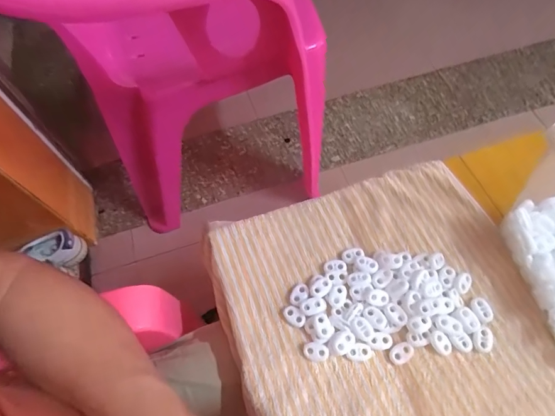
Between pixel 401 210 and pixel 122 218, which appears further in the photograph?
pixel 122 218

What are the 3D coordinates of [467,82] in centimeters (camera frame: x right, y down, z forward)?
(59.7, -39.7, 115.4)

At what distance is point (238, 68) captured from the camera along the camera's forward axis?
581 mm

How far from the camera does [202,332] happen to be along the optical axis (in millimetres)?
394

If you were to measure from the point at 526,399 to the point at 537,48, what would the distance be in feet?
4.40

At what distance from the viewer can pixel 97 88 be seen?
0.67 meters

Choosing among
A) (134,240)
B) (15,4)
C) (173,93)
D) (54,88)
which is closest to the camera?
(15,4)

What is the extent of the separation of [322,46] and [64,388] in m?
0.62

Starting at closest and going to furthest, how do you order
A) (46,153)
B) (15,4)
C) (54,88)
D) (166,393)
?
(166,393) < (15,4) < (46,153) < (54,88)

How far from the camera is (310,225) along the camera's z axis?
0.39 meters

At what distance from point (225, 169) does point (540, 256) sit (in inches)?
31.88

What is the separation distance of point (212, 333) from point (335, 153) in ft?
2.70

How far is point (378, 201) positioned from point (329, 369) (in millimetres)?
182

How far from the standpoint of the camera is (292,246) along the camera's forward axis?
1.255 feet

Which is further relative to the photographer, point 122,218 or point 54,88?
point 54,88

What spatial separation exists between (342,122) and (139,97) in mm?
633

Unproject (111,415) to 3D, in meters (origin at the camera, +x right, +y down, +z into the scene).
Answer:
(-0.120, 0.149, 0.257)

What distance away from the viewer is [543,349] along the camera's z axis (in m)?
0.32

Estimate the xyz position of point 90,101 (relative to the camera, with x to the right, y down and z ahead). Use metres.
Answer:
(-0.650, -0.370, 1.235)

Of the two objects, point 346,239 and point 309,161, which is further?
point 309,161

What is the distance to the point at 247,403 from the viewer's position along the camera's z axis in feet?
1.03

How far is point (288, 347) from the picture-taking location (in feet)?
1.09

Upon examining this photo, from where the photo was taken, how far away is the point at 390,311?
33.1 centimetres
